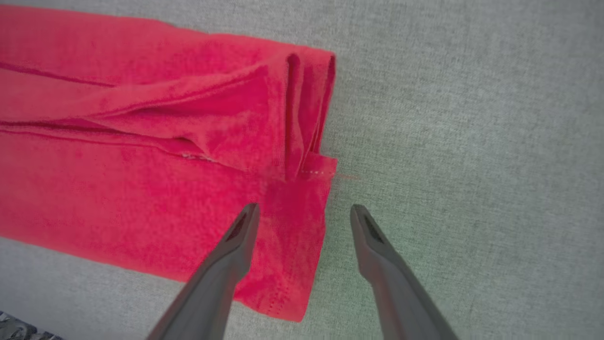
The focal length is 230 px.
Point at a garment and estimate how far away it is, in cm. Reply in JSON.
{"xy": [162, 116], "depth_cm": 11.3}
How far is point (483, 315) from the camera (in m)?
0.124
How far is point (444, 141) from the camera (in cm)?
11.7
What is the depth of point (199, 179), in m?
0.123
